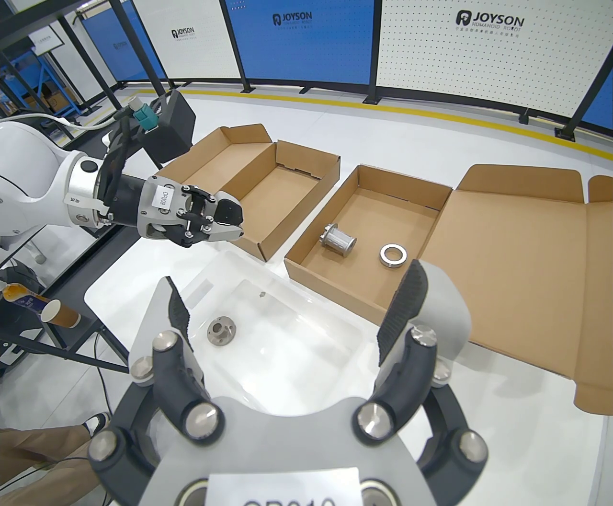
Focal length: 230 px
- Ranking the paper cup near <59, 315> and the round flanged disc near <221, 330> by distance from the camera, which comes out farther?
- Depth comparison of the paper cup near <59, 315> and the round flanged disc near <221, 330>: the farther is the paper cup.
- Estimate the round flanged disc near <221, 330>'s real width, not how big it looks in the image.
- To grasp the round flanged disc near <221, 330>, the gripper must open about 5.2 centimeters.
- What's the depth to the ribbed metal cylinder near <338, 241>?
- The ribbed metal cylinder near <338, 241> appears at a camera distance of 44.7 centimeters.
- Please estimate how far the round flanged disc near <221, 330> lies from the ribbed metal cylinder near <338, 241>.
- The 3D distance between the round flanged disc near <221, 330> and the ribbed metal cylinder near <338, 241> comes to 26.7 centimeters.
